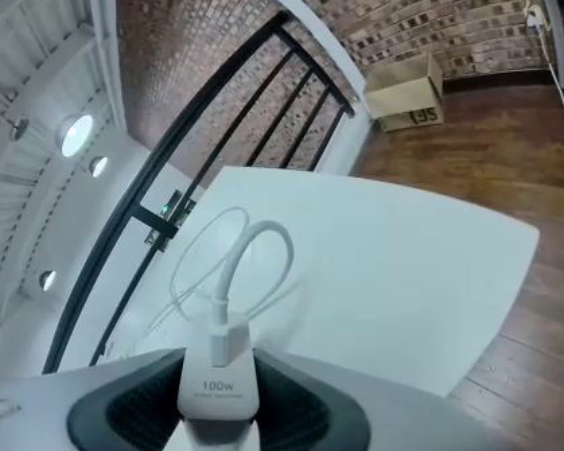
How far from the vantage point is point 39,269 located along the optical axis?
2.767 m

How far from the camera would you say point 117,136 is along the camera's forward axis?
400.6cm

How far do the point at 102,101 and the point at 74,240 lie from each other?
351.1cm

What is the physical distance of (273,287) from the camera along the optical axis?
0.162 meters

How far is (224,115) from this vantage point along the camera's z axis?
7.509 ft

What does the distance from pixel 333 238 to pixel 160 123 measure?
13.248 feet

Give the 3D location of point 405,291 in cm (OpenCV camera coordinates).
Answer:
(6.7, 3.3, 10.3)

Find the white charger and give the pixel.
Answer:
(217, 387)

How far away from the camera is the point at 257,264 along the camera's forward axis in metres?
0.199

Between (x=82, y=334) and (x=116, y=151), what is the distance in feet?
16.586

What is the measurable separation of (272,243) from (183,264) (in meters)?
0.229

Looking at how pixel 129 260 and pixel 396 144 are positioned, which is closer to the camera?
pixel 396 144

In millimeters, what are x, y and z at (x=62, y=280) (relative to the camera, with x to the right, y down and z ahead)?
(-5619, 1329, 3191)

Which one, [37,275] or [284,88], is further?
[37,275]

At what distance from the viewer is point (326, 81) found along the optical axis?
124.5 cm

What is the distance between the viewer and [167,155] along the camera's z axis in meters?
0.749

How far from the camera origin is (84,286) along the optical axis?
55.8cm

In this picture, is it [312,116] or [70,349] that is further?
[70,349]
